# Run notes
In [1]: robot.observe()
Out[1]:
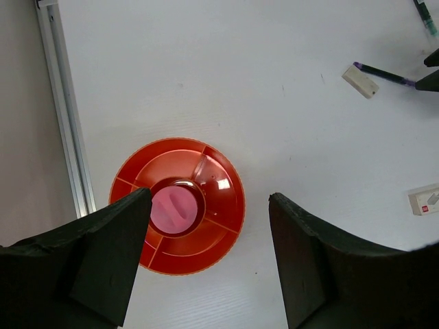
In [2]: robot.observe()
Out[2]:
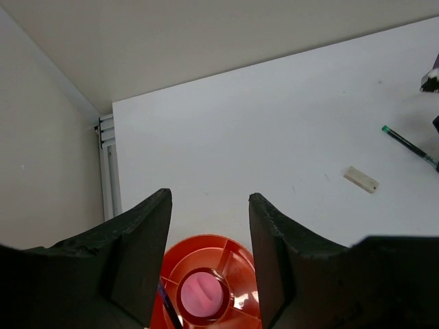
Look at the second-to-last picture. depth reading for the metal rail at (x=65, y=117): 16 inches
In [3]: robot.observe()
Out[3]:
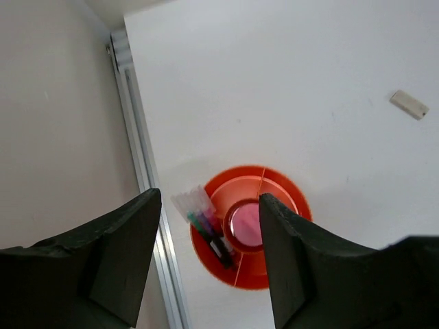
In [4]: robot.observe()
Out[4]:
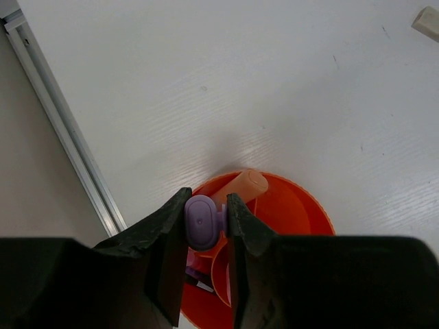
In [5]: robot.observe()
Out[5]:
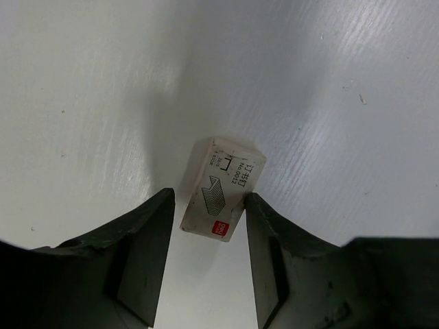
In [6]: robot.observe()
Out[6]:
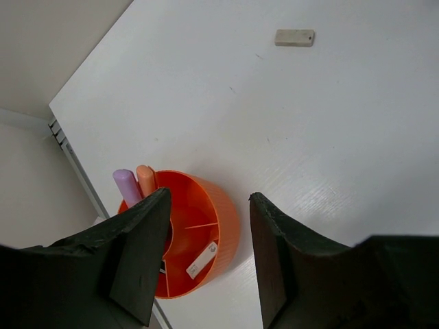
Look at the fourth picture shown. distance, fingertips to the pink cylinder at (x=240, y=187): 2 inches
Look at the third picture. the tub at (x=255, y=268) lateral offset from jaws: Right by 2 inches
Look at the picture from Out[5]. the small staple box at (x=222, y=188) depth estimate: 6 inches
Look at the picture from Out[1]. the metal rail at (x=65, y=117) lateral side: Left
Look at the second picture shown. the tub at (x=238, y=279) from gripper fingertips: 11 inches
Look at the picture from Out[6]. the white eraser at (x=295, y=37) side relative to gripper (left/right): Right
